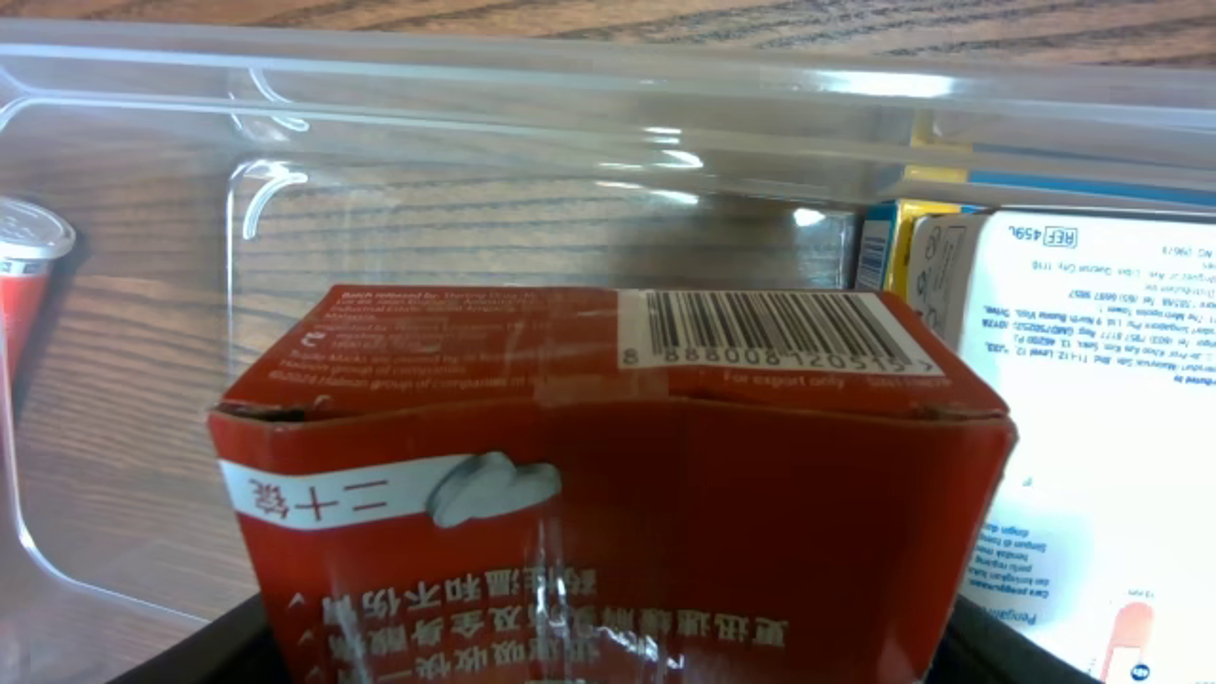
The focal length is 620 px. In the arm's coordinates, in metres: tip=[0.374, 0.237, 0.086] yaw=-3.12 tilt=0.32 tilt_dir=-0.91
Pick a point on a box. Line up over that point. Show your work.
Box: pixel (580, 485)
Spot straight below the gripper: (664, 402)
Offset right in the picture ≈ 0.006 m, after correcting for the viewing angle (in raw pixels, the point is left of the landing spot)
Offset up in the picture ≈ 0.028 m, after correcting for the viewing angle (in raw pixels, the point is below the landing spot)
Picture right, in the arm's axes = (cos(yaw), sin(yaw)) = (cos(-3.12), sin(-3.12)) = (-1.000, -0.022)
Picture up, in the arm's axes = (-sin(yaw), cos(yaw)) = (0.022, -1.000)
Move = offset right × picture right + offset up × picture up = 0.006 × (-1.000, -0.022) + 0.028 × (0.022, -1.000) = (-0.005, -0.028) m
New position = tip + move = (0.374, 0.237) + (-0.005, -0.028) = (0.369, 0.209) m
Length of the move = √((-0.005)² + (-0.028)²) = 0.028 m
Already lined up (within 0.02 m)? 0.028 ≥ 0.02, so no
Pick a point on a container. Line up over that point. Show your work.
Container: pixel (268, 164)
Spot straight below the gripper: (664, 402)
Offset right in the picture ≈ -0.132 m
Offset up in the picture ≈ 0.073 m
Picture right, in the arm's axes = (cos(yaw), sin(yaw)) = (cos(-3.12), sin(-3.12)) = (-1.000, -0.022)
Picture up, in the arm's axes = (-sin(yaw), cos(yaw)) = (0.022, -1.000)
Move = offset right × picture right + offset up × picture up = -0.132 × (-1.000, -0.022) + 0.073 × (0.022, -1.000) = (0.134, -0.070) m
New position = tip + move = (0.374, 0.237) + (0.134, -0.070) = (0.508, 0.167) m
Length of the move = √(0.134² + (-0.070)²) = 0.151 m
Already lined up (within 0.02 m)? 0.151 ≥ 0.02, so no
